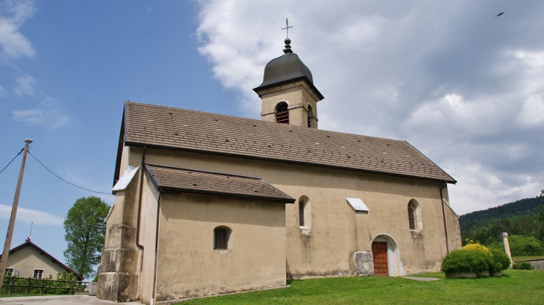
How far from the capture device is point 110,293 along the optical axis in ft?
48.2

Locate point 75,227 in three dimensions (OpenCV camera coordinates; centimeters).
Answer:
(-2116, 803, 4397)

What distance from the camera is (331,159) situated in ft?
70.2

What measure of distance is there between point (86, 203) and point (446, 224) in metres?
37.0

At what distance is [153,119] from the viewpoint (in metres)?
19.4

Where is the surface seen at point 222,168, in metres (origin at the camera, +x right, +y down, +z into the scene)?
(-2.27, 0.72, 18.67)

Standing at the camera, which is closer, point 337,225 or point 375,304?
point 375,304

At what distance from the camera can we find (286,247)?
1873 cm

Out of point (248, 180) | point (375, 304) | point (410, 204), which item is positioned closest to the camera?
point (375, 304)

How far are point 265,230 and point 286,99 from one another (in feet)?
47.4

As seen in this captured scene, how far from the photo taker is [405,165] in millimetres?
23672

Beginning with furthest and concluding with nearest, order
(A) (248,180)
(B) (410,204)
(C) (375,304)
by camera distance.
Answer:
1. (B) (410,204)
2. (A) (248,180)
3. (C) (375,304)

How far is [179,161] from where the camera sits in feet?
58.9

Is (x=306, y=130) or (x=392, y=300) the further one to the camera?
(x=306, y=130)

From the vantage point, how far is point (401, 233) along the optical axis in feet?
71.6

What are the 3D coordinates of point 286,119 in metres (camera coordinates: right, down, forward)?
(1.02, -2.30, 28.56)

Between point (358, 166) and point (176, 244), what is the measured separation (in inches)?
445

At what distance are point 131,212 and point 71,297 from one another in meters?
4.49

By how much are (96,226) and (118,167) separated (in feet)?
79.8

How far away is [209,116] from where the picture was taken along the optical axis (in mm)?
21891

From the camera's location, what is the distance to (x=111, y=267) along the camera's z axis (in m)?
15.0

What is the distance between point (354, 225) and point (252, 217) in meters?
6.57

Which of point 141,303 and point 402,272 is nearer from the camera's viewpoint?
point 141,303
